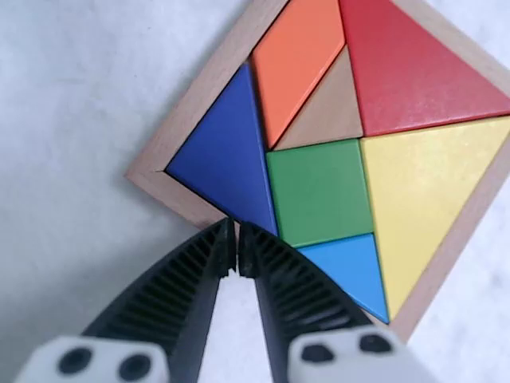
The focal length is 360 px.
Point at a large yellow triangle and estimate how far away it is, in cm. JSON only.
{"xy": [422, 192], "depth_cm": 13.2}
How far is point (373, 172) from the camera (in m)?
0.130
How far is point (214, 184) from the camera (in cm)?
12.6
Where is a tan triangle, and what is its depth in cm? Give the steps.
Location: (327, 116)
Edges: (310, 97), (362, 134)
Size in the image = sqrt((362 - 310)**2 + (134 - 97)**2) = 64 px
Real size ~ 2.3 cm
Distance from the camera = focal length * real size / size in the image = 360 * 2.3 / 64 = 12.9 cm
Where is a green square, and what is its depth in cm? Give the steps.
Location: (319, 192)
Edges: (312, 146), (328, 241)
Size in the image = sqrt((328 - 312)**2 + (241 - 146)**2) = 96 px
Real size ~ 3.5 cm
Distance from the camera = focal length * real size / size in the image = 360 * 3.5 / 96 = 13.1 cm
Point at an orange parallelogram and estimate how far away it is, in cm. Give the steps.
Location: (295, 65)
Edges: (259, 43), (318, 83)
Size in the image = sqrt((318 - 259)**2 + (83 - 43)**2) = 71 px
Real size ~ 2.5 cm
Distance from the camera = focal length * real size / size in the image = 360 * 2.5 / 71 = 12.7 cm
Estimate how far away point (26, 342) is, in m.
0.119
